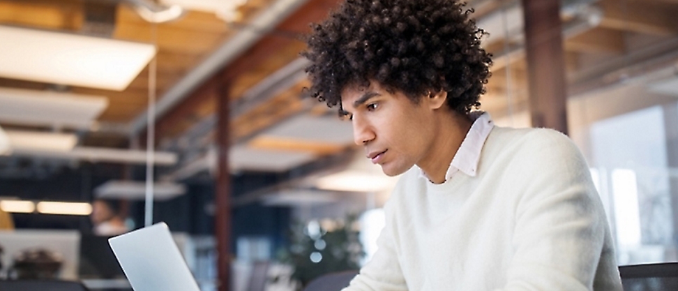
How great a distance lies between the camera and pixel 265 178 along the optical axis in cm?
685

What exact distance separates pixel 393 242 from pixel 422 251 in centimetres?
14

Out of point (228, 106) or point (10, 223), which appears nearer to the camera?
point (10, 223)

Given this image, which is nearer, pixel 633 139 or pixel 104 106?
pixel 633 139

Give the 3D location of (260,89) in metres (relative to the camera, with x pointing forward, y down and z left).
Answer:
(5.79, -0.44, 0.62)

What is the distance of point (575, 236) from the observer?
3.41 ft

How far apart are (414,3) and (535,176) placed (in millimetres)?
462

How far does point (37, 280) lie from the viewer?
2.12 m

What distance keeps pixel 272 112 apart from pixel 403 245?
4.70m

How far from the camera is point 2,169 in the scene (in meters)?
4.10

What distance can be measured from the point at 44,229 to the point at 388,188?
113 inches

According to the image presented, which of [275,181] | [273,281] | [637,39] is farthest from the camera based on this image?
[275,181]

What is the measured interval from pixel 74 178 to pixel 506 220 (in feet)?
11.8

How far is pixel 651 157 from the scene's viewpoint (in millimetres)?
3593

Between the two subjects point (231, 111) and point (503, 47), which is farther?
point (231, 111)

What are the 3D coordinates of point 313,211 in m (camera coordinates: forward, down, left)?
(6.48, 0.59, 0.23)

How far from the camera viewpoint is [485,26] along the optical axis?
435 cm

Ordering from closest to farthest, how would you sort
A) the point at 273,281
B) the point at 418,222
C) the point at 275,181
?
the point at 418,222 < the point at 273,281 < the point at 275,181

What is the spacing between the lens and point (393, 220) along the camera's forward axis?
1577 mm

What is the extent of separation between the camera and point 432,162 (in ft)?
4.66

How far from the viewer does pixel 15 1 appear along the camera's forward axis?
4.15 metres

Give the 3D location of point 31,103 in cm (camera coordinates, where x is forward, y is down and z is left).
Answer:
(416, -24, 175)

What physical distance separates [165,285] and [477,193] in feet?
1.98
